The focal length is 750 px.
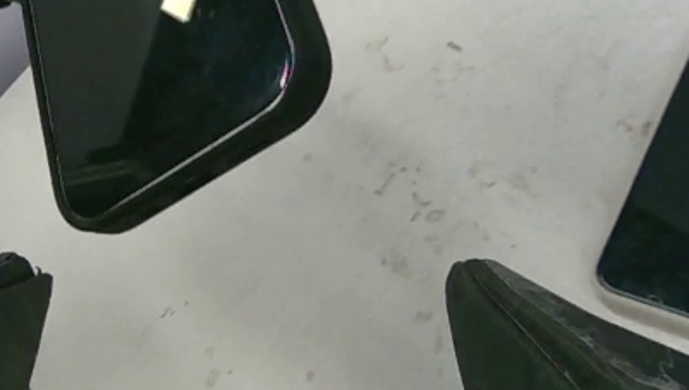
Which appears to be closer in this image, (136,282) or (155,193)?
(155,193)

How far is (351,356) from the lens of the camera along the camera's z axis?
385mm

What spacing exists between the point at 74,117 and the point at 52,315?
1.253 feet

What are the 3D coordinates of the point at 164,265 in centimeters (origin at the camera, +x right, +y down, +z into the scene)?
(-11.8, 4.6, 47.8)

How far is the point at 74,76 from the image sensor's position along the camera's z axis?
0.171 metres

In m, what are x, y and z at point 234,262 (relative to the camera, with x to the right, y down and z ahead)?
(-0.068, 0.041, 0.451)

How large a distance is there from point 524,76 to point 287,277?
0.172 metres

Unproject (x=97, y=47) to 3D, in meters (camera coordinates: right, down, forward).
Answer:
(-0.058, -0.035, 0.169)

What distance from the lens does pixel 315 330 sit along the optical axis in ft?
1.316

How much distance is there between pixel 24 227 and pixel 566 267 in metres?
0.417

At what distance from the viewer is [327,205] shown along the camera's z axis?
44.0 centimetres

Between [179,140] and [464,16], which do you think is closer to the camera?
[179,140]

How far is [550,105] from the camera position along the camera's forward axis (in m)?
0.402

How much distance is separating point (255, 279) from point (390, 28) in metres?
0.183

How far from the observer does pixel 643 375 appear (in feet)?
0.298

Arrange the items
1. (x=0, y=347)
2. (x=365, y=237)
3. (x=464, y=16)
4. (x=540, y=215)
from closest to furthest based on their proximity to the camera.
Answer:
(x=0, y=347), (x=540, y=215), (x=365, y=237), (x=464, y=16)

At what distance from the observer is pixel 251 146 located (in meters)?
0.144

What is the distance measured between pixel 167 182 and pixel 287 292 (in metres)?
0.277

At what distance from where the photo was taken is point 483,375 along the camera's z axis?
13.3 cm

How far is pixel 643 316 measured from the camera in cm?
32.9

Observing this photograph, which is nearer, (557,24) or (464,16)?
(557,24)

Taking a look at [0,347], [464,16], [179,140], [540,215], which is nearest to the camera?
[0,347]

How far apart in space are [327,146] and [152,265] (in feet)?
0.461
